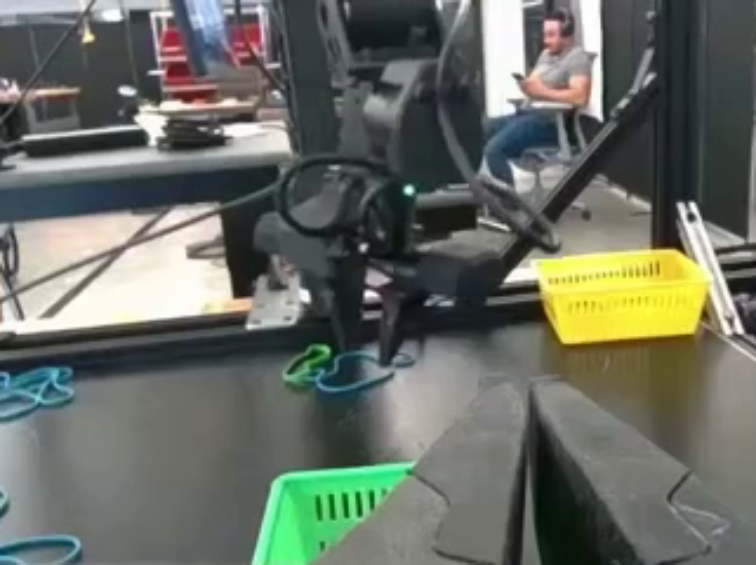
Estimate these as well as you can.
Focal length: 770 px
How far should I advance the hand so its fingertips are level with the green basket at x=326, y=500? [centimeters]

24.3 centimeters

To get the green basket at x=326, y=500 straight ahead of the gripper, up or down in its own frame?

down

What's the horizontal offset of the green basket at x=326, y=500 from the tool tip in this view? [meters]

left 0.080 meters

